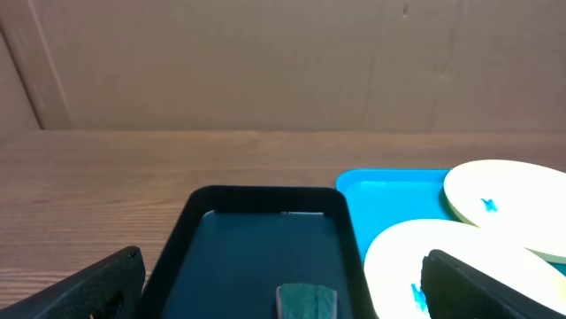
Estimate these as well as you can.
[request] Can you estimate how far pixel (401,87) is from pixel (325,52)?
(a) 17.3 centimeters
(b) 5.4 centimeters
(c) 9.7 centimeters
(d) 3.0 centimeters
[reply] (a)
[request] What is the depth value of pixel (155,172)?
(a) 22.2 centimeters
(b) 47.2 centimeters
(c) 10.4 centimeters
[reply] (b)
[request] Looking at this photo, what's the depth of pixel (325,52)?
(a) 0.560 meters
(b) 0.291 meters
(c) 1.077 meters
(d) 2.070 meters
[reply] (a)
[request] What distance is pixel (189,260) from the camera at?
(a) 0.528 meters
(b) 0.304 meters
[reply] (b)
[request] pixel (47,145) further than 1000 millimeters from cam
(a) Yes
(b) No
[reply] (b)
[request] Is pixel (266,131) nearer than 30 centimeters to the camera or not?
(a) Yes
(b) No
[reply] (b)
